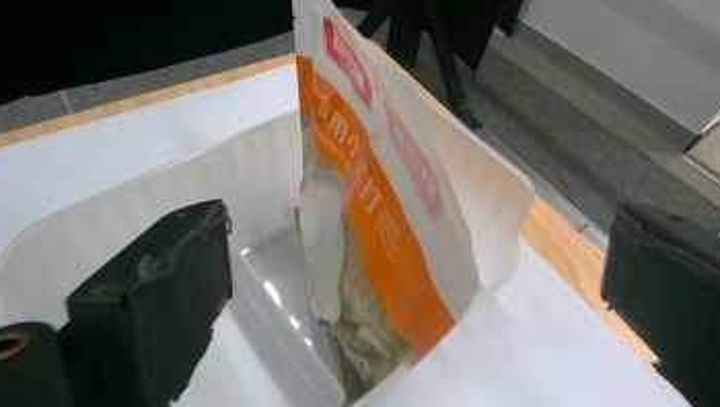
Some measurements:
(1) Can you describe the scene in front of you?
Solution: An orange and white packet with Chinese writing stands upright in a translucent plastic container, between my two dark gripper jaws. The container is on a white surface with a light wooden edge. Behind it are a grey floor, a dark tripod-like stand and a pale wall or panel.
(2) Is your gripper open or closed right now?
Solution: It's open.
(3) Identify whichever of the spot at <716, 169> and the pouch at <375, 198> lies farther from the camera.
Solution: the spot at <716, 169>
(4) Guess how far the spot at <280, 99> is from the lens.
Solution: 41 centimetres
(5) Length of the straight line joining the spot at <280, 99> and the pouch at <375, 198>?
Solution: 26 centimetres
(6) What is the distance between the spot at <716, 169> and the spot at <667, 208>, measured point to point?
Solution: 29 centimetres
